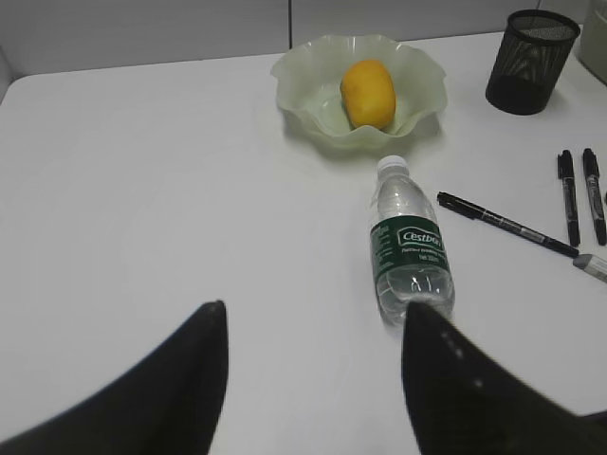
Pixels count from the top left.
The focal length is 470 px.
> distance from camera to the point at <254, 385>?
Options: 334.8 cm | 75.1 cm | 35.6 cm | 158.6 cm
35.6 cm
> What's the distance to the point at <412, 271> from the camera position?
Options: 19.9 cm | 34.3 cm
34.3 cm
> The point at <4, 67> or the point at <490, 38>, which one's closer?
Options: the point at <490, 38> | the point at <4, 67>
the point at <4, 67>
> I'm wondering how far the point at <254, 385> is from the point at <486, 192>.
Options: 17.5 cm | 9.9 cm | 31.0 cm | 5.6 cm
31.0 cm
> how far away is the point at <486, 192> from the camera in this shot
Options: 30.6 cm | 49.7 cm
49.7 cm
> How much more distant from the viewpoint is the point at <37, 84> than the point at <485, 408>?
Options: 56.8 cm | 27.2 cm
56.8 cm
